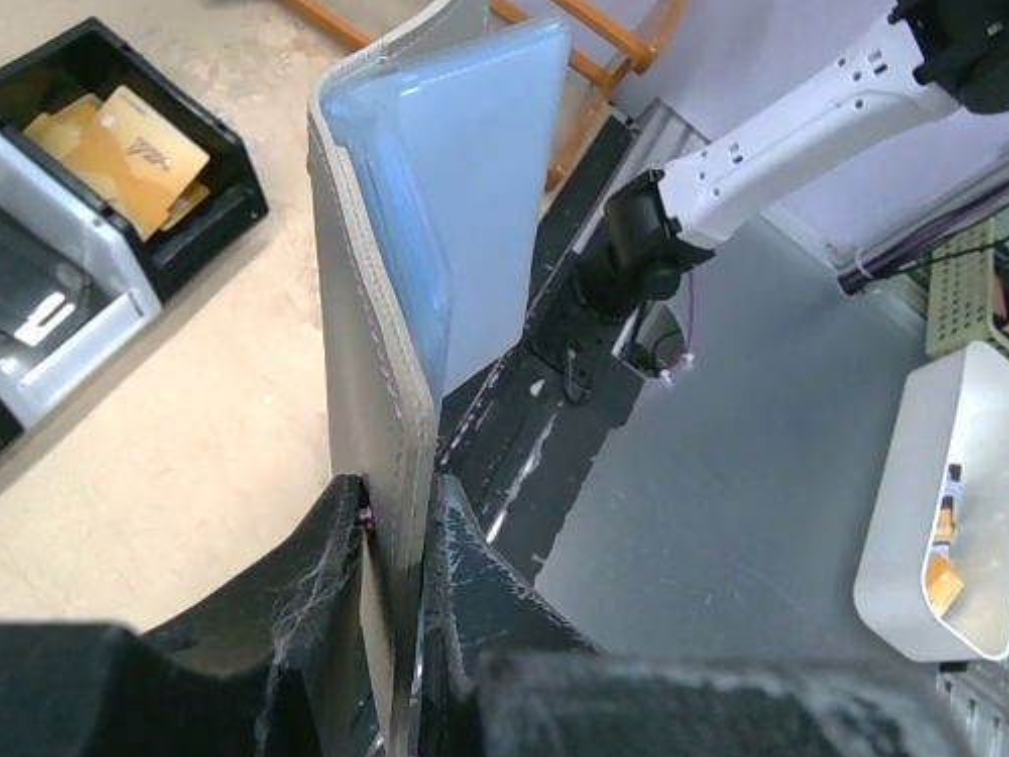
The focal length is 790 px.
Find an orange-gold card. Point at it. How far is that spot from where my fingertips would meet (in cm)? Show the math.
Where the fingertips would meet: at (400, 494), depth ≈ 14.8 cm
Orange-gold card: at (136, 158), depth ≈ 58.1 cm
Ahead = object depth - fingertip depth = 58.1 - 14.8 = 43.3 cm
Right of the fingertips ≈ -22.1 cm
Down from the fingertips ≈ -17.6 cm
Straight-line distance = √(ahead² + right² + down²) = √(43.3² + (-22.1)² + (-17.6)²) = 51.7 cm
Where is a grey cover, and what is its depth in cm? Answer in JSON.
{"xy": [382, 410], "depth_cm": 11.1}
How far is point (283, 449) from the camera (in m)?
0.576
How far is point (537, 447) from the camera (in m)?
0.654
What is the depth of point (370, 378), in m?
0.116
